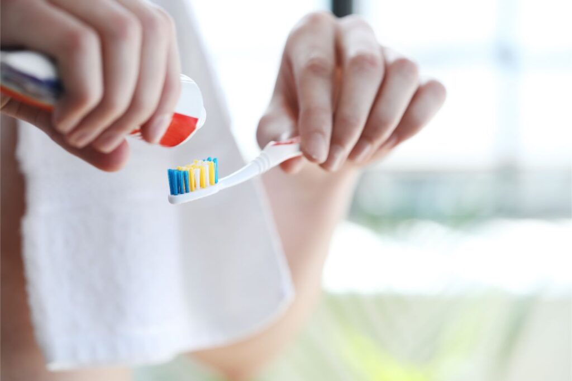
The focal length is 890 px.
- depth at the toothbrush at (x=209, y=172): 45.7 cm
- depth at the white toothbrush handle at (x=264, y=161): 47.5 cm
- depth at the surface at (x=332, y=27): 55.5 cm
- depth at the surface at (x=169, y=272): 64.5 cm
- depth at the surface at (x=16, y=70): 34.7 cm
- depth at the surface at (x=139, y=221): 61.1 cm
